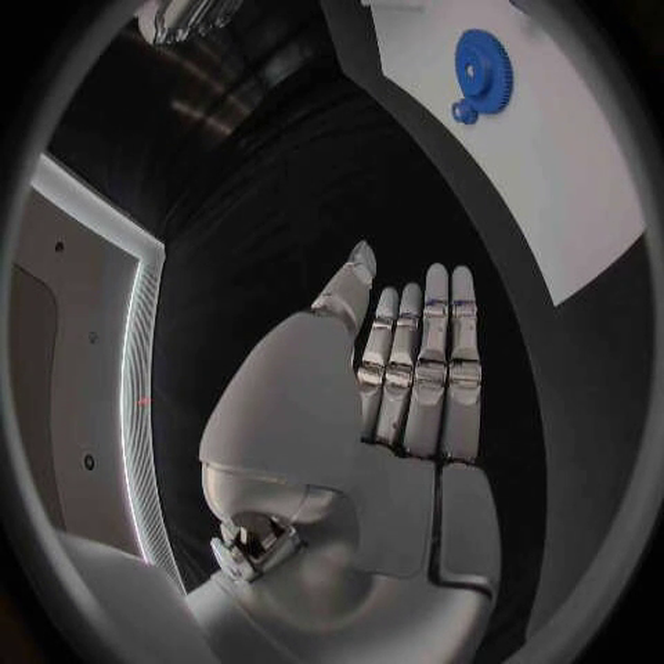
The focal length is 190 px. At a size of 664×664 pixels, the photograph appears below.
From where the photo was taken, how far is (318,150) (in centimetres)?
82.4

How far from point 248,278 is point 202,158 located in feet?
2.751

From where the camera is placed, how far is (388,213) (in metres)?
0.685

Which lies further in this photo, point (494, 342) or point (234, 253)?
point (234, 253)

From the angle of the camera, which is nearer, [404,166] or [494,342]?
[494,342]

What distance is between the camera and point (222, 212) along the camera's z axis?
3.264ft

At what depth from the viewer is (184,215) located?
110.2 cm

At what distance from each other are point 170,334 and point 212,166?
38.63 inches

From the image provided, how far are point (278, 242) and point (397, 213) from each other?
0.537 meters

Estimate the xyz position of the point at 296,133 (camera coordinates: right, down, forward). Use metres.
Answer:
(-0.236, -0.974, 0.887)

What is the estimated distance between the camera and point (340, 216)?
744 millimetres

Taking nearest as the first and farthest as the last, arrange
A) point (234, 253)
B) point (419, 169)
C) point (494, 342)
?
point (494, 342) < point (419, 169) < point (234, 253)

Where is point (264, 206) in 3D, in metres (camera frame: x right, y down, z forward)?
(-0.377, -0.542, 0.880)

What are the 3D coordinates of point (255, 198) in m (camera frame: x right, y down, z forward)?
(-0.457, -0.615, 0.912)

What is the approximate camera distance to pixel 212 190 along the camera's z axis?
3.466ft

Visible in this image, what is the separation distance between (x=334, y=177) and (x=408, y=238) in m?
0.447

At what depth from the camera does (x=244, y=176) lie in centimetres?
97.2

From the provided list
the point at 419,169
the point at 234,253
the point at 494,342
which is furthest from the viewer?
the point at 234,253

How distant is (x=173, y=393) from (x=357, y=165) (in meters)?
1.555

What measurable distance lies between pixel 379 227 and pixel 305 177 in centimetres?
46.3

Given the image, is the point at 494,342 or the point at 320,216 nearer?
the point at 494,342

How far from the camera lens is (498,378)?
35.3 centimetres

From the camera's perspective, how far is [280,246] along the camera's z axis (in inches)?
32.17
